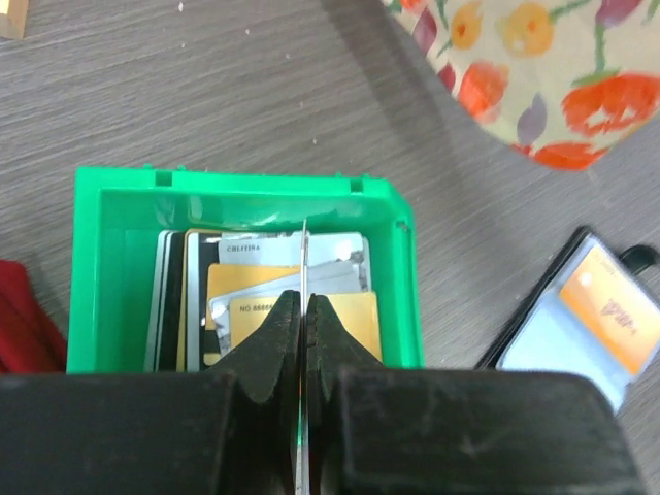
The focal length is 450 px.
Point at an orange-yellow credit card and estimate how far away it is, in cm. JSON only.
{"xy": [608, 301], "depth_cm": 32.6}
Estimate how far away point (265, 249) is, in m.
0.253
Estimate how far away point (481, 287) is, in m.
0.314
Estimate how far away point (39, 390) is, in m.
0.034
